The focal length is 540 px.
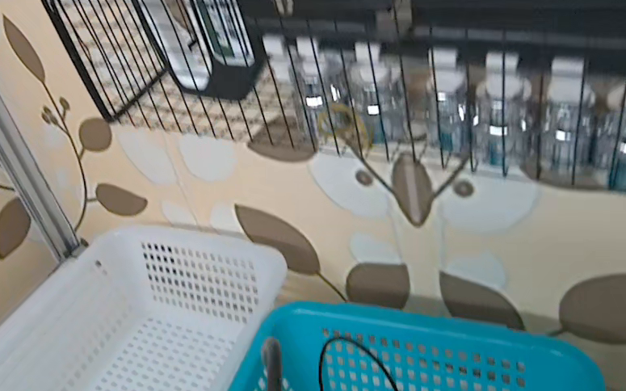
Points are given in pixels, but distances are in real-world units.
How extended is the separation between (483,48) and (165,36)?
181 millimetres

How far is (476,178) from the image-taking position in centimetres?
45.2

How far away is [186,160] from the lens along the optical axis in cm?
60.5

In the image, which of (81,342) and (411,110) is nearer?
(411,110)

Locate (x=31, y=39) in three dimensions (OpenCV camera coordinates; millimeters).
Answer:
(-336, -174, 611)

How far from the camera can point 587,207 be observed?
424mm

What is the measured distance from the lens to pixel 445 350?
1.481 ft

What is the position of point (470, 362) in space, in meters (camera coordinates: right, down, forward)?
(0.121, 0.121, 0.447)

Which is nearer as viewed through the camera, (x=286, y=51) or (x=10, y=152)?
(x=286, y=51)

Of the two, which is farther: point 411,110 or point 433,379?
point 433,379

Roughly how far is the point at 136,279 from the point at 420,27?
0.535 meters

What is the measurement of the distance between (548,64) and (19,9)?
1.943ft

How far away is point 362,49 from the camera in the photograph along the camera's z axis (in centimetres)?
24.7

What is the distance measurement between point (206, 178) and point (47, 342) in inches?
9.40

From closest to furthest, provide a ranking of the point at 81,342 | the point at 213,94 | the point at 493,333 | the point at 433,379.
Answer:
the point at 213,94, the point at 493,333, the point at 433,379, the point at 81,342

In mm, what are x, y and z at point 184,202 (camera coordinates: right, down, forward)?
(-158, 7, 654)

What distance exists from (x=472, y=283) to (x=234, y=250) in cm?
23.9

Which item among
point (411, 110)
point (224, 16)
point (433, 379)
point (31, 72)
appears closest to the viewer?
point (411, 110)

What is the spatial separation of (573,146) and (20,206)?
0.804 meters

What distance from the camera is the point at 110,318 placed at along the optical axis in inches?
25.12

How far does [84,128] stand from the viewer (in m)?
0.666

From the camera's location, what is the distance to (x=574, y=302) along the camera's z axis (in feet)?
1.579

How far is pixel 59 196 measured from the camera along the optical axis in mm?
804
